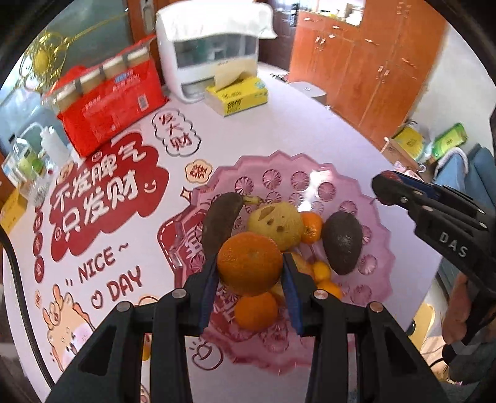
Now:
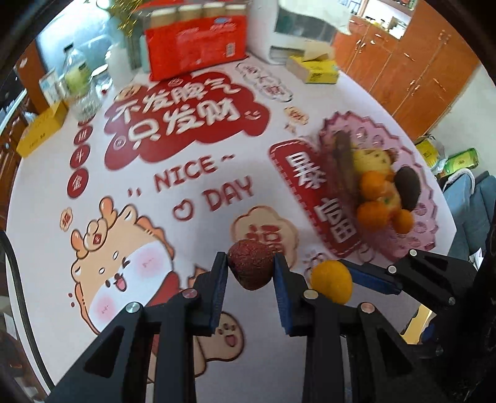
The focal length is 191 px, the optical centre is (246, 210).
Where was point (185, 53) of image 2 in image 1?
[97, 125]
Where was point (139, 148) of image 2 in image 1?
[69, 239]
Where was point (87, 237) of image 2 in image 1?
[51, 315]
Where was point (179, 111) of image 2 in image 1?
[93, 195]
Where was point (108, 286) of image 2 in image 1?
[68, 350]
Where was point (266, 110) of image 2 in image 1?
[165, 175]
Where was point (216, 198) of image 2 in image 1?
[115, 289]
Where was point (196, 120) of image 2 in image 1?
[104, 205]
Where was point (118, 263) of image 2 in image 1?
[70, 336]
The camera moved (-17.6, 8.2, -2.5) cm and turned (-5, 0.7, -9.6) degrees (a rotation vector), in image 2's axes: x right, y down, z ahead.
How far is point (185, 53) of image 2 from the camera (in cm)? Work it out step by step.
Match in image 1: (97, 125)
Lens distortion: too large to triangulate
Depth by eye ≈ 31.6 cm
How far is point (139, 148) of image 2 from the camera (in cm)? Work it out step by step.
Match in image 1: (69, 239)
Lens distortion: too large to triangulate
Depth by eye ≈ 27.0 cm
